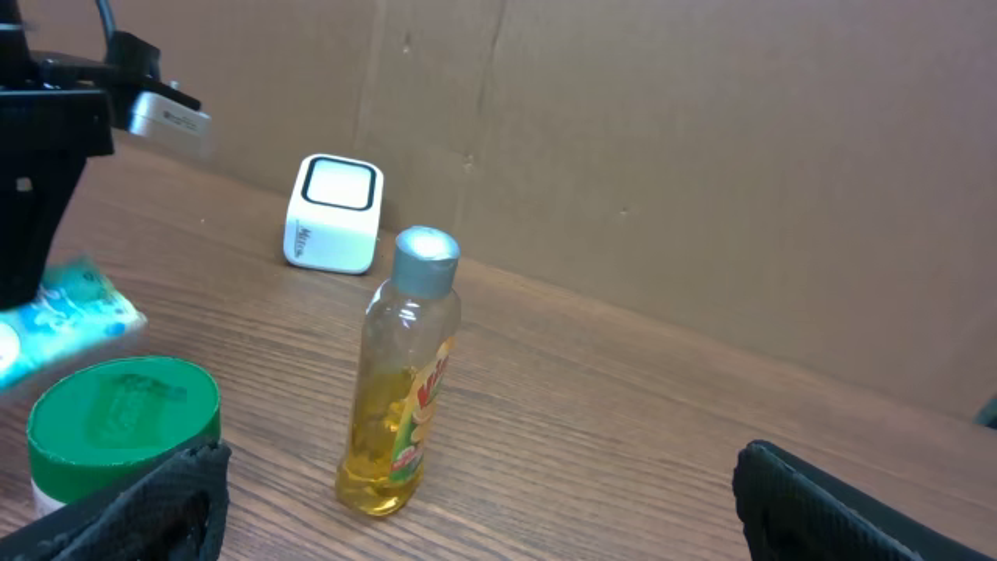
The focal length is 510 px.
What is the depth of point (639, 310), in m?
0.631
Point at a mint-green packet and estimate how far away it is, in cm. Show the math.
Position in the image: (81, 317)
Edge pixels: (42, 285), (73, 356)
Apparent size = sqrt((73 - 42)^2 + (356 - 285)^2) = 77 px
Real size: about 3.8 cm
Depth = focal length * real size / apparent size = 510 * 3.8 / 77 = 25.2 cm
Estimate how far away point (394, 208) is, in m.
0.654
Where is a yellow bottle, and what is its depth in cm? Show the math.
Position in the image: (413, 310)
Edge pixels: (361, 361), (439, 380)
Apparent size = sqrt((439 - 361)^2 + (380 - 361)^2) = 80 px
Real size: about 4.1 cm
Depth = focal length * real size / apparent size = 510 * 4.1 / 80 = 26.1 cm
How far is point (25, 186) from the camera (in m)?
0.215
